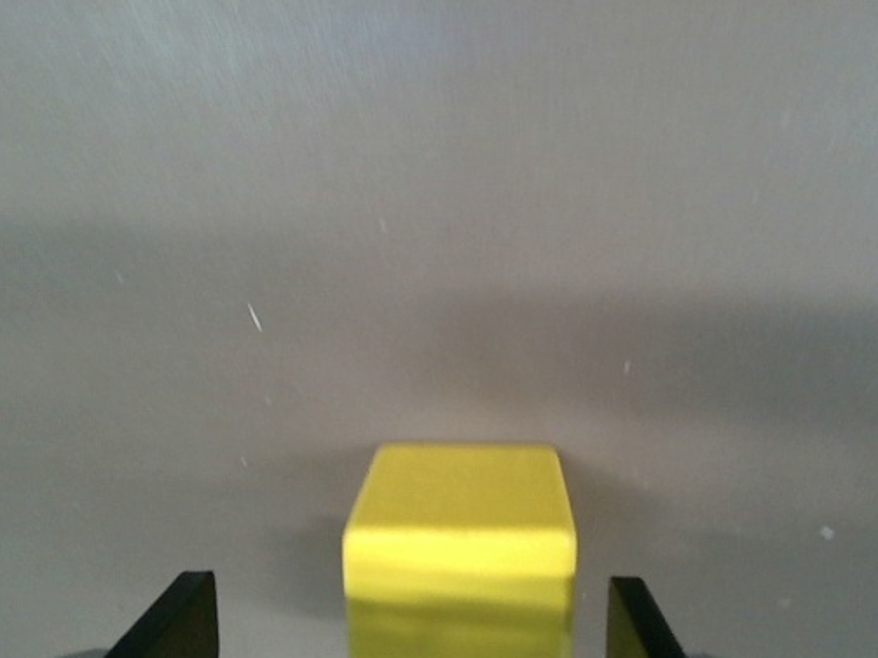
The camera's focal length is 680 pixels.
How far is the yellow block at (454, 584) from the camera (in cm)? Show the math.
Physical size ≈ 4.9 cm
Edge pixels: (344, 584), (573, 584)
Apparent size = 573 − 344 = 229 px
Distance = focal length × physical size ÷ apparent size = 680 × 4.9 ÷ 229 = 14.6 cm
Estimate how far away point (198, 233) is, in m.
0.18
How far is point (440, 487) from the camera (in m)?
0.17
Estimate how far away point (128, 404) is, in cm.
19.4
